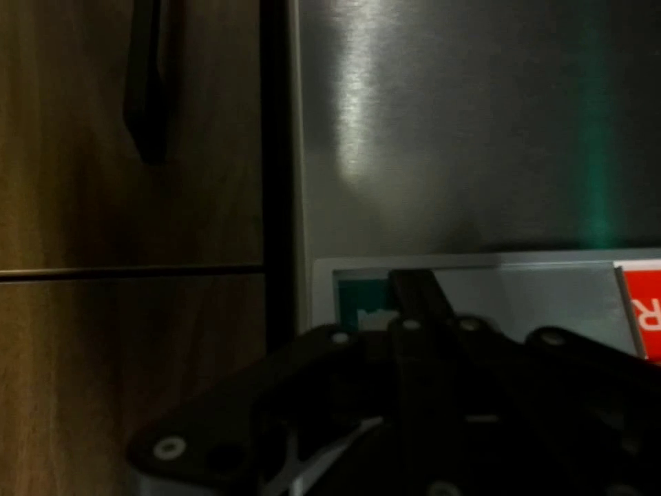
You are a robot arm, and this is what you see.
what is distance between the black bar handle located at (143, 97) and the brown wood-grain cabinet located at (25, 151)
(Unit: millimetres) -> Approximately 69 millimeters
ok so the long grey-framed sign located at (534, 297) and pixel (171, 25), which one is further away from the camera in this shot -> Pixel (171, 25)
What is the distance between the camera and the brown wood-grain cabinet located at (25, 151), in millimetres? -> Approximately 228 millimeters
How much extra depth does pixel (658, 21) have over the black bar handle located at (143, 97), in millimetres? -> Approximately 60 millimeters
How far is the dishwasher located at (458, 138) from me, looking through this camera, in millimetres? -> Approximately 226 millimeters
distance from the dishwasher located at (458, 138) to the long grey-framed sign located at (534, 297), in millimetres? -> Approximately 76 millimeters
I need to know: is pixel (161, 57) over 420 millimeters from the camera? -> No
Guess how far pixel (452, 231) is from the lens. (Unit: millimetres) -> Approximately 208 millimeters
